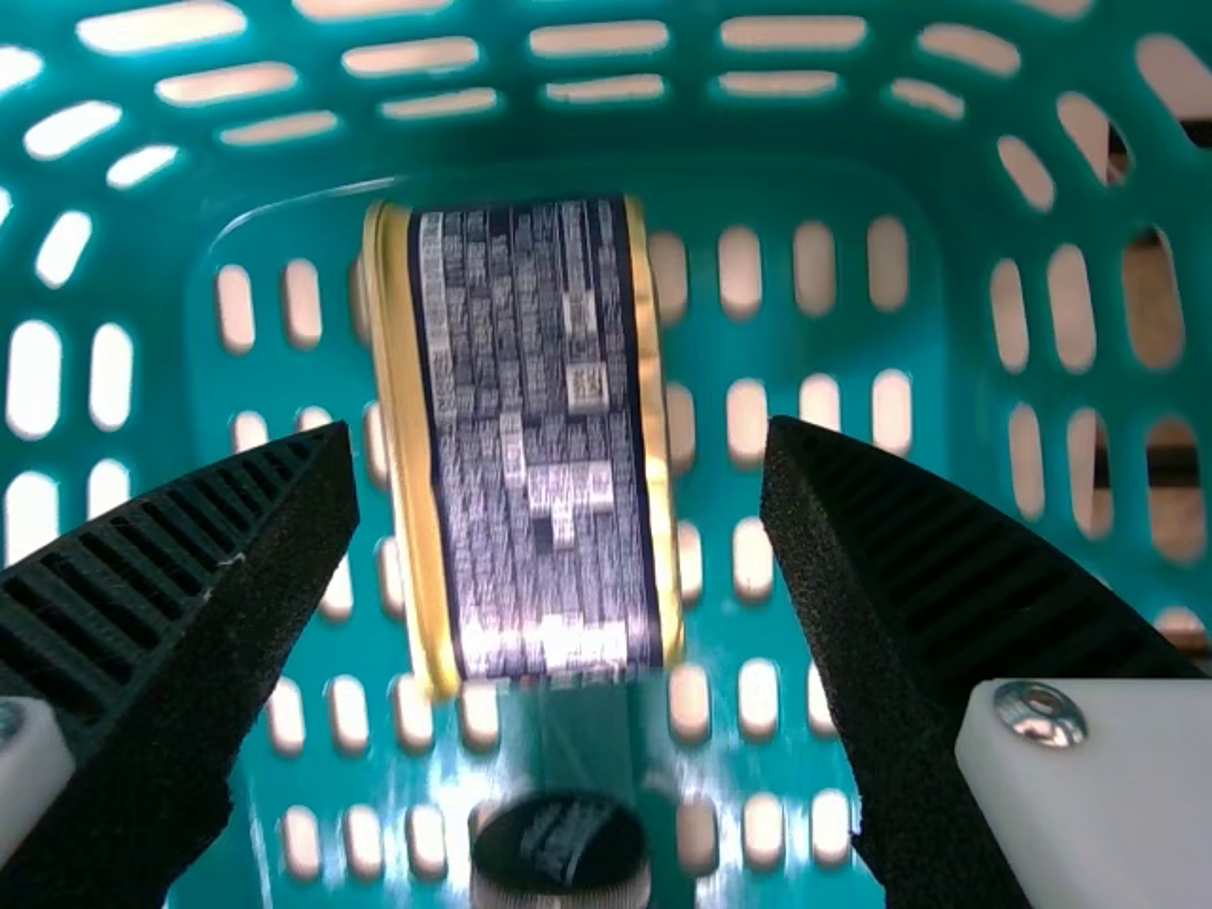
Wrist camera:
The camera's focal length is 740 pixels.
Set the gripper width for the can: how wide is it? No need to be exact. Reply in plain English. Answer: I'd put it at 0.05 m.
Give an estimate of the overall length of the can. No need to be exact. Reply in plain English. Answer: Estimated 0.09 m.
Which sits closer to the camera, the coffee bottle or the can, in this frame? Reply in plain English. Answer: Looks like the can.
